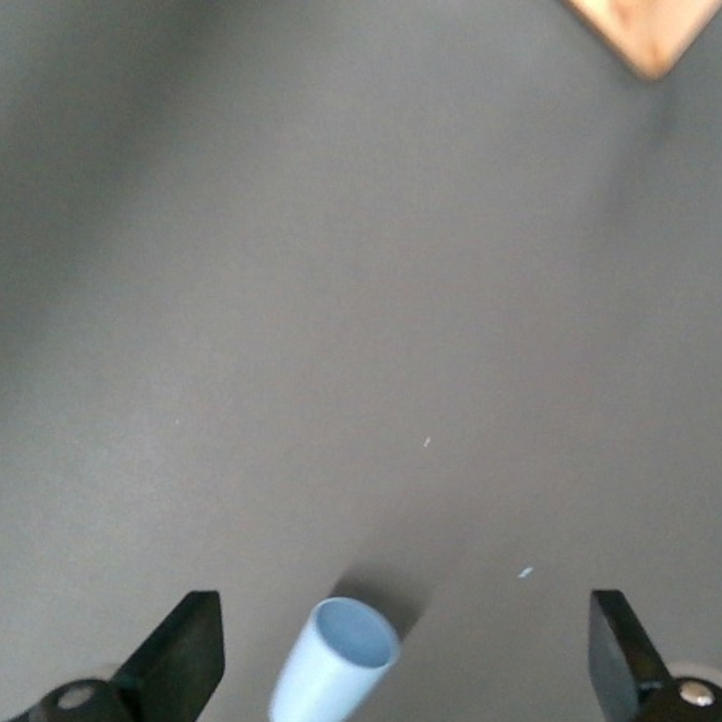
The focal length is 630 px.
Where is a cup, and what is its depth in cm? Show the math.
Pixel: (345, 648)
Edges: (295, 646), (361, 700)
Size in the image = √((361 − 295)² + (700 − 646)²) = 85 px
Actual size ≈ 7.0 cm
Depth = focal length × actual size / size in the image = 630 × 7.0 / 85 = 51.9 cm
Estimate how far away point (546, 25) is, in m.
0.475
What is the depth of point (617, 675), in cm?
12.4
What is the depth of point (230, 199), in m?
0.486
